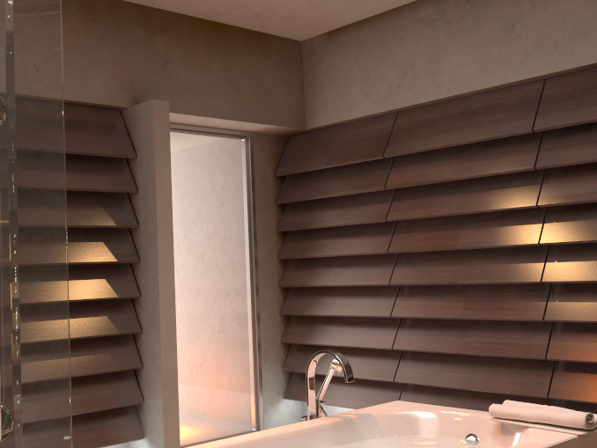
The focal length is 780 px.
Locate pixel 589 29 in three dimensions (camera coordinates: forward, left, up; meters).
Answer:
(3.80, -1.41, 0.94)

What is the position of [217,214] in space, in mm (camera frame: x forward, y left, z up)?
(5046, 527, 63)

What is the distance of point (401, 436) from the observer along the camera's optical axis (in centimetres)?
298

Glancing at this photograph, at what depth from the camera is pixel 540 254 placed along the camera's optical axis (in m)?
3.98

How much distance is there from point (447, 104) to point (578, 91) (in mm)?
822

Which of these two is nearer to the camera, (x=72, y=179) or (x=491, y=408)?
(x=491, y=408)

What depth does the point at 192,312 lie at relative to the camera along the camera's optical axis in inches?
191

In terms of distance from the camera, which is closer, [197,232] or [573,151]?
[573,151]

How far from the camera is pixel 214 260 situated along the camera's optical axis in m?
5.00

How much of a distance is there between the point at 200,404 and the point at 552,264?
2.30 m

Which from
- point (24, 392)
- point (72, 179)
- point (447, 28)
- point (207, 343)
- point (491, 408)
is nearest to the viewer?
point (24, 392)

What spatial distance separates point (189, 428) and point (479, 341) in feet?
6.08

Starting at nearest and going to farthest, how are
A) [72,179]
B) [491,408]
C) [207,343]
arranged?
[491,408] → [72,179] → [207,343]

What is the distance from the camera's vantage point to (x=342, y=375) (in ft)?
16.0

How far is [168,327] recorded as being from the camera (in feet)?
13.5

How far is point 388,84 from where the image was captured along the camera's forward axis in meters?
4.72

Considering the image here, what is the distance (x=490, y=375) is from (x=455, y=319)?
13.7 inches

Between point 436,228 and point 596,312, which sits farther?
point 436,228

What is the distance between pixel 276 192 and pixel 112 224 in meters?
1.53

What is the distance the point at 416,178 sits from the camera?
448 cm

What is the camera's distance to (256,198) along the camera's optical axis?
5.25m

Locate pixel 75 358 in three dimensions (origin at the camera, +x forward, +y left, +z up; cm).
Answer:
(396, 114, -69)

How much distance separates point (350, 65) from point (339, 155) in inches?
22.5
